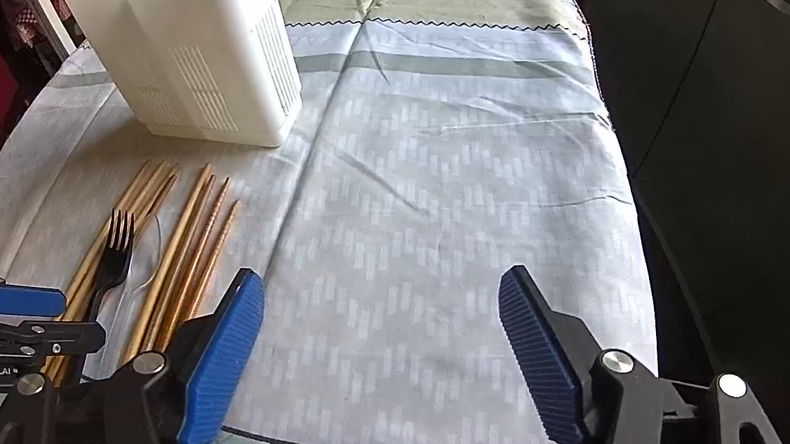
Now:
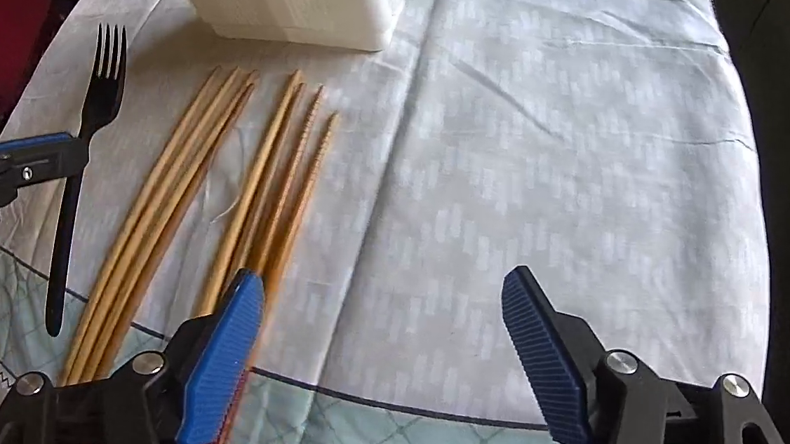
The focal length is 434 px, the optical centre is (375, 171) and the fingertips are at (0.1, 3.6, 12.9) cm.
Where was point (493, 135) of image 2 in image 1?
[366, 215]
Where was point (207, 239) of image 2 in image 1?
[130, 305]
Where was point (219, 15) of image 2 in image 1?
[149, 116]
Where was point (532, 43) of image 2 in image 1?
[408, 133]
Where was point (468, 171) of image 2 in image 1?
[342, 245]
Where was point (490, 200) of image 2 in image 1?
[361, 269]
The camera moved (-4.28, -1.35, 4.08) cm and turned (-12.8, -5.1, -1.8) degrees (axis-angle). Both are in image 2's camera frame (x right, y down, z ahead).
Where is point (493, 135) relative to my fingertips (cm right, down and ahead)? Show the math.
Same point in image 1: (366, 215)
Lens distortion: small
Corrected for the turn = (366, 215) rotated by (12.8, 5.1, 1.8) degrees = (405, 118)
Shift in x = 405 - 493 = -88 px
Pixels from centre = 405 - 375 = 30 px
Depth = (focal length · move right - pixels from centre · move ahead) / shift = (434 · (-4.28) - 30 · 4.08) / (-88) = (-1857.52 - 122.4) / (-88) = -1979.92 / (-88) = 22.5 cm
Right of the camera ≈ 6.3 cm
Down from the camera ≈ -1.9 cm
Offset = (right, down, depth) - fingertips = (6.3, -1.9, 22.5) - (0.1, 3.6, 12.9) = (6.2, -5.5, 9.6) cm
Would closing now pinch that exact spot? no
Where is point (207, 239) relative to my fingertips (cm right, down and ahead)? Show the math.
Same point in image 1: (130, 305)
Lens distortion: too large to triangulate
Estimated depth ≈ 21.9 cm
Right of the camera ≈ -9.0 cm
Down from the camera ≈ 3.7 cm
Offset = (right, down, depth) - fingertips = (-9.0, 3.7, 21.9) - (0.1, 3.6, 12.9) = (-9.1, 0.1, 9.0) cm
Would closing now pinch that exact spot? no
